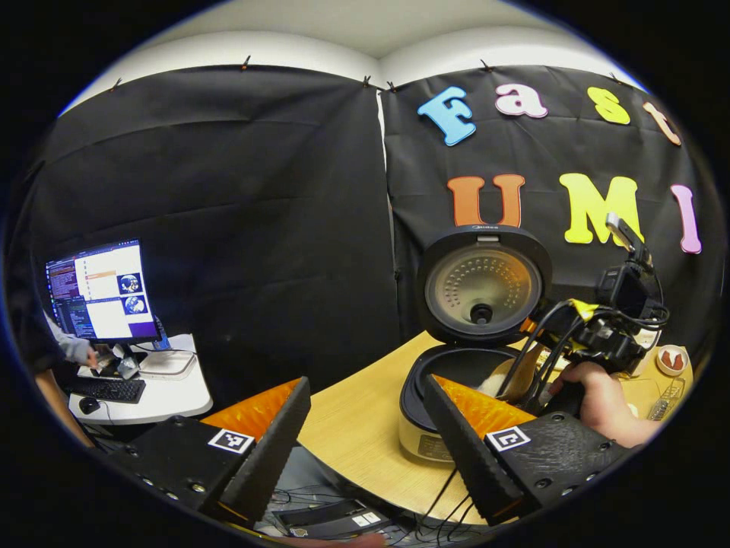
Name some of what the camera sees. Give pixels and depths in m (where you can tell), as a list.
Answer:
- tabletop (352, 434): 0.371 m
- monitor (101, 293)
- rice cooker (474, 319): 0.393 m

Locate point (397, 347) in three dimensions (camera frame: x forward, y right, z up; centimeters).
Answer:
(116.3, 16.2, -42.0)

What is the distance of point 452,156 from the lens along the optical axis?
0.85 meters

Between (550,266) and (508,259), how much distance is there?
70 millimetres

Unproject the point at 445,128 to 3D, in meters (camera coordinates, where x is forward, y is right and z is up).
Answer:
(0.846, 0.353, 0.734)

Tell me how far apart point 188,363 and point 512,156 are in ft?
4.34

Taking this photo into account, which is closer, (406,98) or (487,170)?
(487,170)

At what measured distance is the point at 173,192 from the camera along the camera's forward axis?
56.5cm

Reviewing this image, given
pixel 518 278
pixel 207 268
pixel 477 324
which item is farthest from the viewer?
pixel 207 268

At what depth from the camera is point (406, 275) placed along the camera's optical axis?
1.07 m

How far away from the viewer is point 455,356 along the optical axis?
0.39m

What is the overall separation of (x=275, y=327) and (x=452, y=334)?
0.68 meters

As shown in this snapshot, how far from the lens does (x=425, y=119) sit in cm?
89.7

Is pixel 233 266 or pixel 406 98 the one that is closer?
pixel 233 266

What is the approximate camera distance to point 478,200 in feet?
2.68

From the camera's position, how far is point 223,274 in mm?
731

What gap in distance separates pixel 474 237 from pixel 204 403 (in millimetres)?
629

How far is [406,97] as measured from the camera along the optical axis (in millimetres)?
934
